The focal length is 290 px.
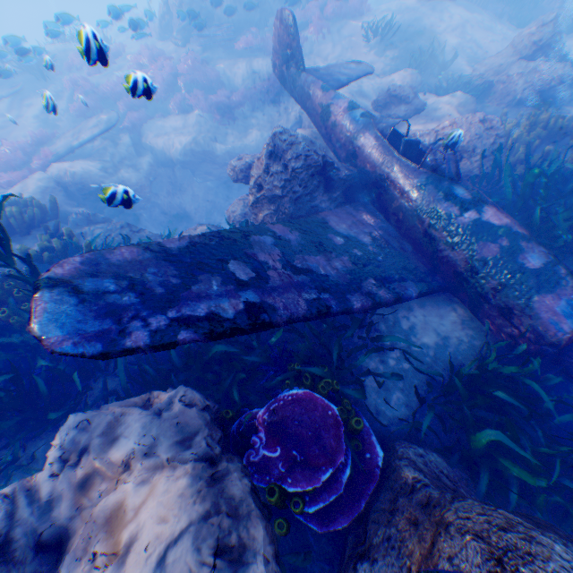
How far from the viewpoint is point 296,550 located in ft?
11.3

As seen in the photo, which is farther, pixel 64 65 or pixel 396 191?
pixel 64 65

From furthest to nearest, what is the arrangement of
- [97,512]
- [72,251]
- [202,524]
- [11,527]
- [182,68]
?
[182,68] → [72,251] → [11,527] → [97,512] → [202,524]

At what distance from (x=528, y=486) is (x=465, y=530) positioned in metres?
2.20

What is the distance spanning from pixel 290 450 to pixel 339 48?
1777 cm

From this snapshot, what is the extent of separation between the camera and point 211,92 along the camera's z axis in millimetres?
15688

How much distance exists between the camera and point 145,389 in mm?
4730

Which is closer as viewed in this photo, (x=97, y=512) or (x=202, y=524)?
(x=202, y=524)

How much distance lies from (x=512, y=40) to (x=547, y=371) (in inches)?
508

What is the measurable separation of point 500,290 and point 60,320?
5.75 metres

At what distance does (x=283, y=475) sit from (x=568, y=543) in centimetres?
239

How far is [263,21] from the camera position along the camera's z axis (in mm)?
16062

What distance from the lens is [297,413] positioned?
3.47 metres

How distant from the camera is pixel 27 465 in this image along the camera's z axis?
4246 millimetres

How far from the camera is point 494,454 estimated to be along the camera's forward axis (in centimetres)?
355

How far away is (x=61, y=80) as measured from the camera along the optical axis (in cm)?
1612

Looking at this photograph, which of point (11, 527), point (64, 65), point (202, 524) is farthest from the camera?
point (64, 65)

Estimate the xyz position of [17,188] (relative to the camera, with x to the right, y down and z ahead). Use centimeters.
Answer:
(-925, -337, 985)

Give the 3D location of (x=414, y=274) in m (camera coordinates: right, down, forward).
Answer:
(2.41, -0.23, 5.38)

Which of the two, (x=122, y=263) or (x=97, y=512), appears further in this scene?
(x=122, y=263)

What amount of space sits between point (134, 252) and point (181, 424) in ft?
7.35

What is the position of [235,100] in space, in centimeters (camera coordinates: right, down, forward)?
(-261, -960, 1480)

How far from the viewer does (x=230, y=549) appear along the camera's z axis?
2150 millimetres
